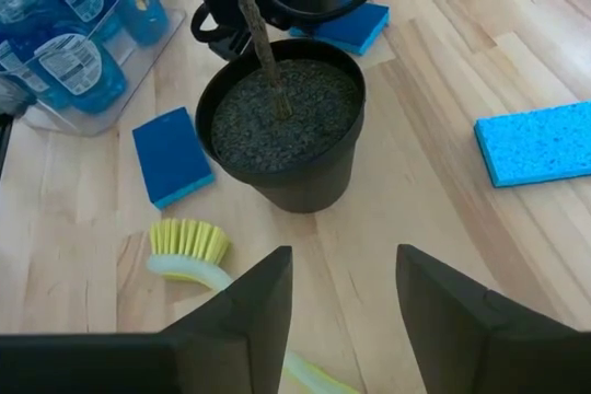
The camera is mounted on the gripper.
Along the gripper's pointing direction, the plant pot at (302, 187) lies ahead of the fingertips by 0.139m.
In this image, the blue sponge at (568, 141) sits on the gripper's right.
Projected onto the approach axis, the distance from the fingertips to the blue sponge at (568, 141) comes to 0.181m.
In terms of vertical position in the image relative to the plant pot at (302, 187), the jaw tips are further down.
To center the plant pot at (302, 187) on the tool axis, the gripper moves 0.018m left and 0.024m down.
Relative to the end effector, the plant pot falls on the left.
